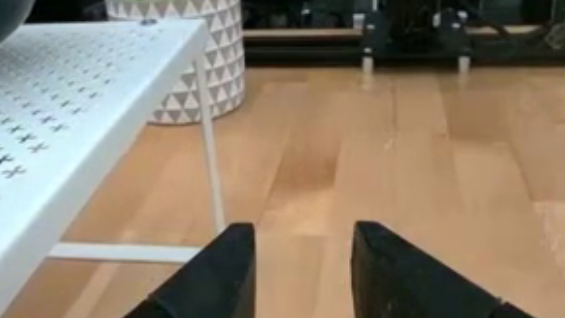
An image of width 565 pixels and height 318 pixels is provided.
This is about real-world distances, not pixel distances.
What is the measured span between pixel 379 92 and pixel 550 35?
21.6 cm

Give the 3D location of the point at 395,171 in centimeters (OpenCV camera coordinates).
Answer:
(8.7, 0.9, 49.5)

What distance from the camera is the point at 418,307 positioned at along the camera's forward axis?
3.00 inches

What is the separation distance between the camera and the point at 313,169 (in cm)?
50.4

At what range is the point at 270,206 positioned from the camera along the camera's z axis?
45.7 cm

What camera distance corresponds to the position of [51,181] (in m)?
0.175

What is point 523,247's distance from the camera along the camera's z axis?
0.399 metres

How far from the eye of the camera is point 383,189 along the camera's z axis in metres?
0.471

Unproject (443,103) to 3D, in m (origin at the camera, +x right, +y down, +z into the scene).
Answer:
(0.155, -0.054, 0.617)

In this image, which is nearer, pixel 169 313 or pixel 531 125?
pixel 169 313

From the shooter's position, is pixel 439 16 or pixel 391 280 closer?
pixel 391 280

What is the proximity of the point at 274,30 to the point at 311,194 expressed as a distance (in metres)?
0.434

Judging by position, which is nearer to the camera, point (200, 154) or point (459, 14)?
point (200, 154)

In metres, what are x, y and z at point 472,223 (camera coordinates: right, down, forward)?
(0.126, 0.043, 0.426)

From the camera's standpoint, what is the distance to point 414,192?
1.529 ft

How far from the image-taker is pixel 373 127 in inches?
22.65

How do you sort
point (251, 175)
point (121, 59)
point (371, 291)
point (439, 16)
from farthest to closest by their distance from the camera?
point (439, 16)
point (251, 175)
point (121, 59)
point (371, 291)

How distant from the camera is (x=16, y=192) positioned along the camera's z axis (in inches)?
6.66

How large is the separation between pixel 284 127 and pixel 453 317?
1.689 feet

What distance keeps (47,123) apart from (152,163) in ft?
1.030

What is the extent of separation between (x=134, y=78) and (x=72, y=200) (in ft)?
0.295

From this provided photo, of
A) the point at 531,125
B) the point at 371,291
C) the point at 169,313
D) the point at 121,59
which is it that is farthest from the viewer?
the point at 531,125

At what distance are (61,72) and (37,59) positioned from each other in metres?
0.030
